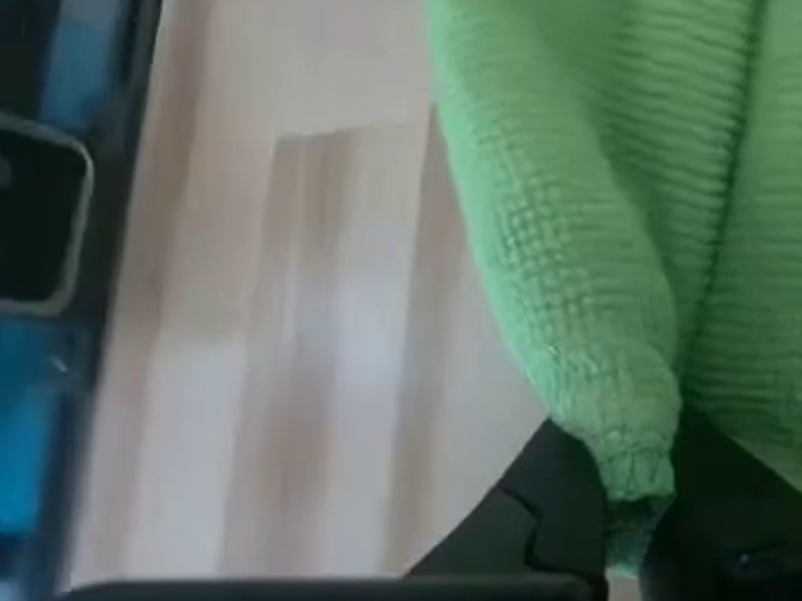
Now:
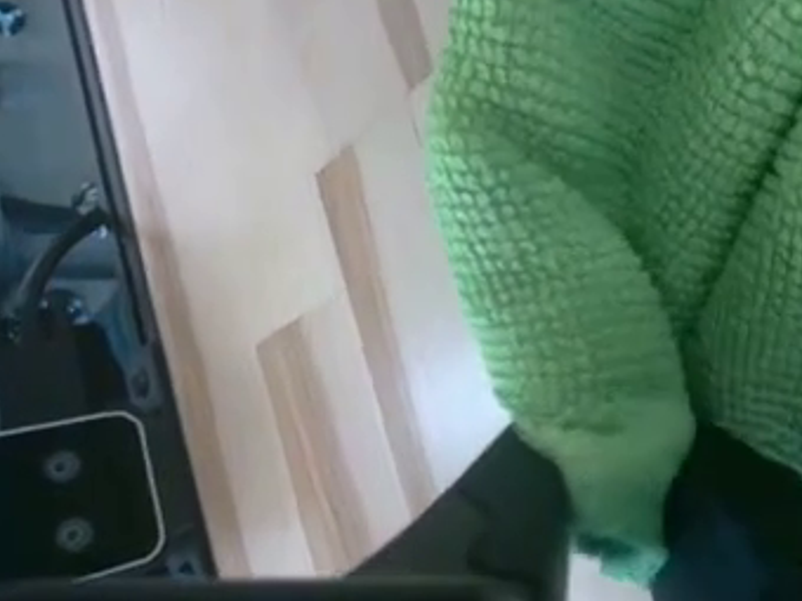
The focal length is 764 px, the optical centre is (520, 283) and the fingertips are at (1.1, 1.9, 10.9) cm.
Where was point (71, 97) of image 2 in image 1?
out of view
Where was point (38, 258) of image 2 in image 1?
out of view
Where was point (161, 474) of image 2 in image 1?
[92, 227]
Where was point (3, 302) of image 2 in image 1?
out of view
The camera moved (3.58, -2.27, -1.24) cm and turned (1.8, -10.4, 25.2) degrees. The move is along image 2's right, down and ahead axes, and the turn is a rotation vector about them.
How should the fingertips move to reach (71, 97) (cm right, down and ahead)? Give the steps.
Match in image 1: out of view, so can't triangulate
Depth by eye ~ 25.9 cm
Right of the camera ~ -15.4 cm
Down from the camera ~ -6.4 cm
From the fingertips = (right, down, depth) - fingertips = (-15.4, -6.4, 25.9) - (1.1, 1.9, 10.9) = (-16.5, -8.3, 15.0) cm
Would the fingertips close on that exact spot? no
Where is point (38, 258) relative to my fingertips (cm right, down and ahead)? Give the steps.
Match in image 1: out of view, so can't triangulate
Depth by eye ~ 23.7 cm
Right of the camera = (x - centre x) * depth / focal length = (38 - 520) * 23.7 / 764 = -15.0 cm
Down from the camera = (y - centre y) * depth / focal length = (258 - 283) * 23.7 / 764 = -0.8 cm
From the fingertips = (right, down, depth) - fingertips = (-15.0, -0.8, 23.7) - (1.1, 1.9, 10.9) = (-16.1, -2.7, 12.8) cm
Would the fingertips close on that exact spot? no
